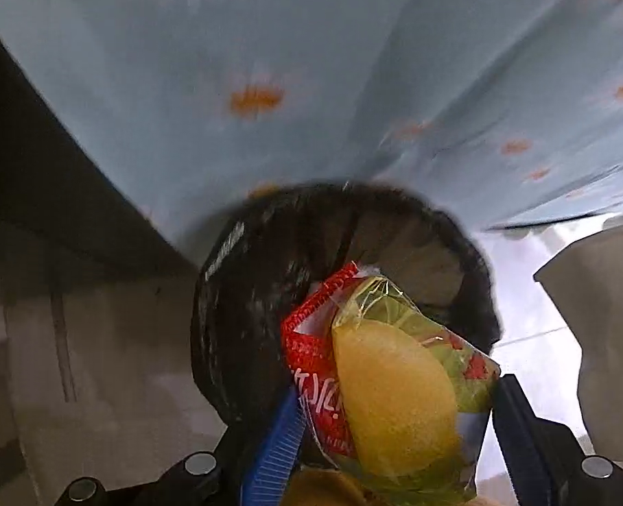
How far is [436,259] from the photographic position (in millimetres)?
384

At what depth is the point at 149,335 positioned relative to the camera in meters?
0.795

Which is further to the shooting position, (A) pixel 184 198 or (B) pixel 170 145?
(A) pixel 184 198

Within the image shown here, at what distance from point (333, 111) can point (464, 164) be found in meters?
0.133

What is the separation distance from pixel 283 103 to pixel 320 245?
258mm

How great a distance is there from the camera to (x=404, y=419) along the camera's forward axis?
0.315 feet

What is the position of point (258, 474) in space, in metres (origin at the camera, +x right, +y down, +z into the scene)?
(-0.013, 0.044, 0.078)

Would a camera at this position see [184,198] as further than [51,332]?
No

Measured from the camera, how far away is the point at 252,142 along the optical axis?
0.214 metres

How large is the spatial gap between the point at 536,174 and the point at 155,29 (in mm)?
302

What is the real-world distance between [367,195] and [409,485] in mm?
282

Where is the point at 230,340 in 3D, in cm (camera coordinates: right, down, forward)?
(-7.0, 7.3, 35.3)

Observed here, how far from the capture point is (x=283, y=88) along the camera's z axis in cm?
16.2

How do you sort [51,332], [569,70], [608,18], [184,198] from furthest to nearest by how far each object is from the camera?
[51,332] > [184,198] > [569,70] > [608,18]

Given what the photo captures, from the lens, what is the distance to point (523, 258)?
0.957 meters

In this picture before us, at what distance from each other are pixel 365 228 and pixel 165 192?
219mm

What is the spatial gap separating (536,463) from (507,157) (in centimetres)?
24.2

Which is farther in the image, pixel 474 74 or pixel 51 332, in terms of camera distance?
pixel 51 332

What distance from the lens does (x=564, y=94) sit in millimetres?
168

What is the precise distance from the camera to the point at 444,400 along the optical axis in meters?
0.097

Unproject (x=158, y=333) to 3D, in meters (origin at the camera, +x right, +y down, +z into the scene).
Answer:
(-0.311, 0.153, 0.799)

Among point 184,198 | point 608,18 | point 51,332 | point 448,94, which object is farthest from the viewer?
point 51,332

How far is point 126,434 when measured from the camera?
2.484ft
